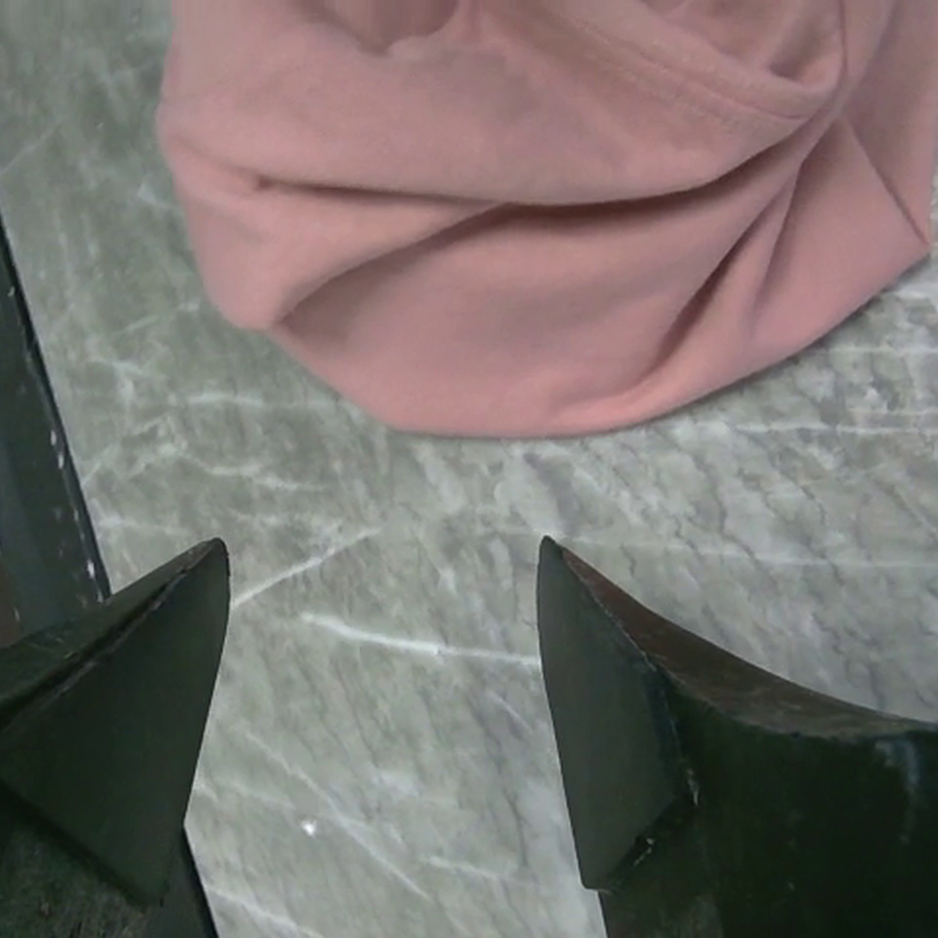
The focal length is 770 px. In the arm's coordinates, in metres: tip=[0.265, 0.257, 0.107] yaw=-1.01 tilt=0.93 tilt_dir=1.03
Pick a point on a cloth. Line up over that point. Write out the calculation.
Cloth: at (514, 215)
Where the gripper would land: (554, 505)
Error right in the image ≈ 0.004 m
Error up in the image ≈ 0.076 m
Image right, in the arm's axes = (cos(yaw), sin(yaw)) = (cos(-1.01), sin(-1.01)) = (0.532, -0.847)
Image up, in the arm's axes = (-sin(yaw), cos(yaw)) = (0.847, 0.532)
Move = error right × image right + error up × image up = 0.004 × (0.532, -0.847) + 0.076 × (0.847, 0.532) = (0.067, 0.037) m
Target = tip + move = (0.265, 0.257) + (0.067, 0.037) = (0.332, 0.294) m
Length of the move = √(0.067² + 0.037²) = 0.077 m
Already lined up (within 0.02 m)? 0.077 ≥ 0.02, so no
